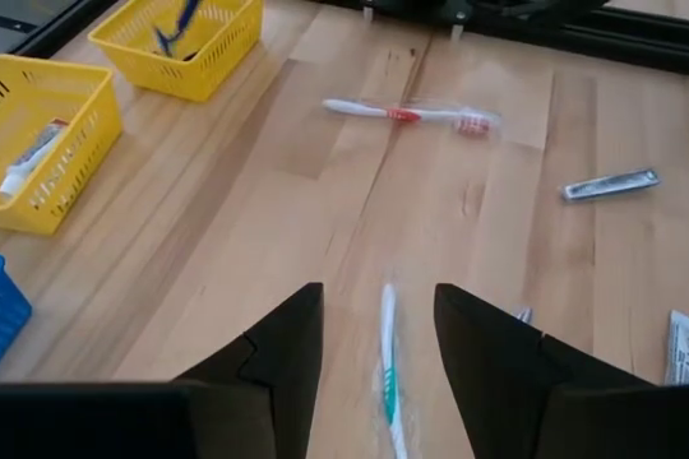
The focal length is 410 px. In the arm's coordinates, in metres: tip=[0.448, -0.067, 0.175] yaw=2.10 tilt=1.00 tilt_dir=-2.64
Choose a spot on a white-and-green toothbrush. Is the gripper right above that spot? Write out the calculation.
White-and-green toothbrush: at (388, 370)
Spot straight below the gripper: (349, 438)
Offset right in the image ≈ 0.025 m
Offset up in the image ≈ 0.040 m
Image right, in the arm's axes = (cos(yaw), sin(yaw)) = (cos(2.10), sin(2.10)) = (-0.505, 0.863)
Image up, in the arm's axes = (-sin(yaw), cos(yaw)) = (-0.863, -0.505)
Move = offset right × image right + offset up × image up = 0.025 × (-0.505, 0.863) + 0.040 × (-0.863, -0.505) = (-0.047, 0.001) m
New position = tip + move = (0.448, -0.067) + (-0.047, 0.001) = (0.401, -0.066) m
Distance to move = √((-0.047)² + 0.001²) = 0.047 m
Lined up (within 0.02 m)? 0.047 ≥ 0.02, so no
